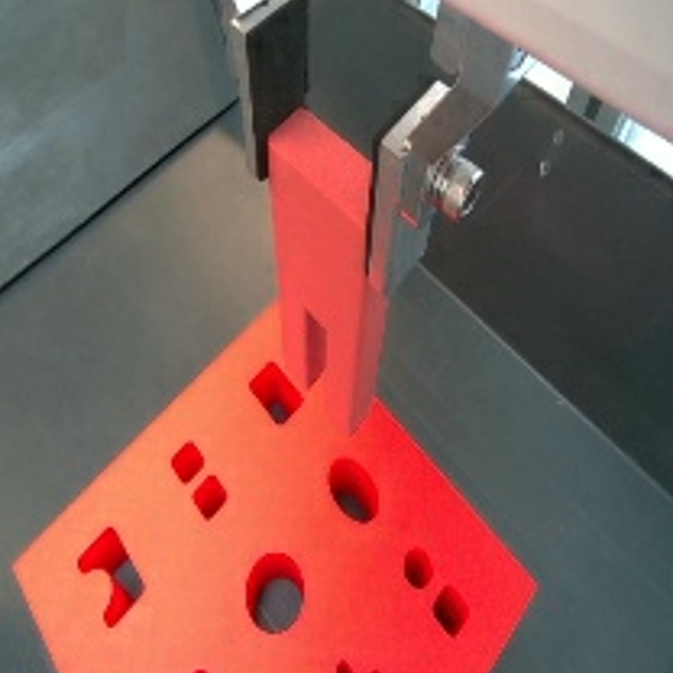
Along the viewing direction, how far away is the peg at (x=328, y=283)? Report lengths in centimeters.
=> 16.1cm
Could you work out the distance between the spot at (x=221, y=596) and the peg at (x=328, y=283)? Report lengths in centimeters.
=> 20.1cm
Distance of the spot at (x=260, y=448) from the lens? Report lengths in centimeters.
=> 34.0cm
Calculate the distance from the spot at (x=202, y=470) to the spot at (x=260, y=448). Report lengths in centimeters.
=> 4.0cm
Would you say the spot at (x=140, y=496) or the spot at (x=1, y=331) is farther from the camera?
=> the spot at (x=1, y=331)
Compare the depth of the spot at (x=386, y=545) and the spot at (x=648, y=499). Which is farther?
=> the spot at (x=648, y=499)
please estimate depth for the spot at (x=221, y=596)
Report lengths in centimeters.
=> 30.1cm
Looking at this photo, what's the depth of the spot at (x=202, y=470)? Report lengths in centimeters.
=> 33.2cm
